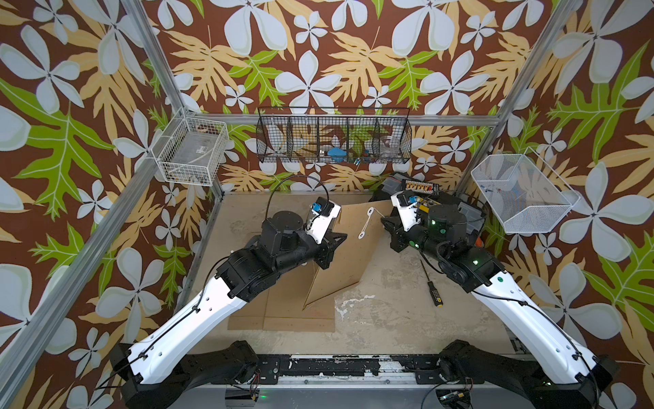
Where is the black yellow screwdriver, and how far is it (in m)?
(436, 296), 0.882 m
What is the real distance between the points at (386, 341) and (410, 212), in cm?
47.1
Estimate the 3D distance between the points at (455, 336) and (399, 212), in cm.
53.3
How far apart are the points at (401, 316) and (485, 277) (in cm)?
46.6
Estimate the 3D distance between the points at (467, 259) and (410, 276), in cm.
49.9
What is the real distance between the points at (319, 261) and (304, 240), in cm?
11.9
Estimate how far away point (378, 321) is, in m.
0.85
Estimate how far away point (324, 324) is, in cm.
83.4
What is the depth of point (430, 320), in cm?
85.9
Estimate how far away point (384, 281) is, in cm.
94.8
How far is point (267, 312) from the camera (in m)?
0.86
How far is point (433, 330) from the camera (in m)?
0.83
